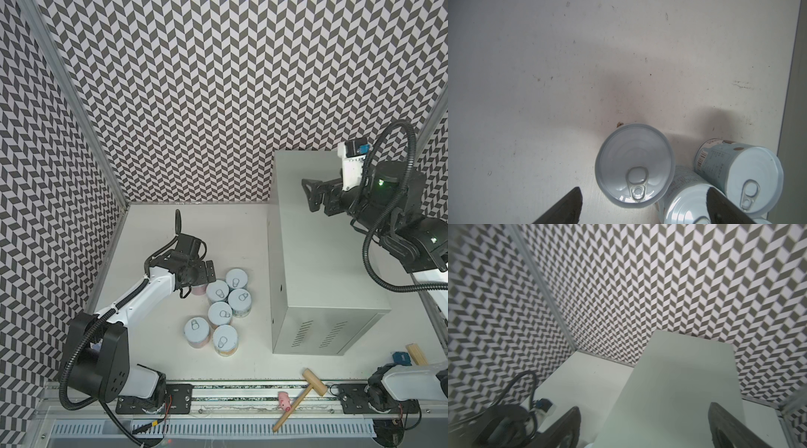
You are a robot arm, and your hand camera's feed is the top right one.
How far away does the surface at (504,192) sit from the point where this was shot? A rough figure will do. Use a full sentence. Along the camera's viewing axis, the surface at (504,192) is 0.15 m out.
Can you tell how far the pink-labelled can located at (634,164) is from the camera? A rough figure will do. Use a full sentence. The distance from the camera to the pink-labelled can located at (634,164) comes out to 0.12 m.
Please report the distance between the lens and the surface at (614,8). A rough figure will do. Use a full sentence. The surface at (614,8) is at a depth of 0.17 m.
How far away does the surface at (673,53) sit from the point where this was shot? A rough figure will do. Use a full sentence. The surface at (673,53) appears at a camera distance of 0.18 m.
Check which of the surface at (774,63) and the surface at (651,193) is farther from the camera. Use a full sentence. Of the two, the surface at (774,63) and the surface at (651,193), the farther is the surface at (774,63).
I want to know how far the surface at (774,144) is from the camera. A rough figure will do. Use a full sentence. Measured from the camera, the surface at (774,144) is 0.21 m away.
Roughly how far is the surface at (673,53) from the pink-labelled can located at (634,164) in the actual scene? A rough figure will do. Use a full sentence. The surface at (673,53) and the pink-labelled can located at (634,164) sit about 0.16 m from each other.
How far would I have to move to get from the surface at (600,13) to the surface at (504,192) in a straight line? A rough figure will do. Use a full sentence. A string stretched from the surface at (600,13) to the surface at (504,192) would measure 0.25 m.
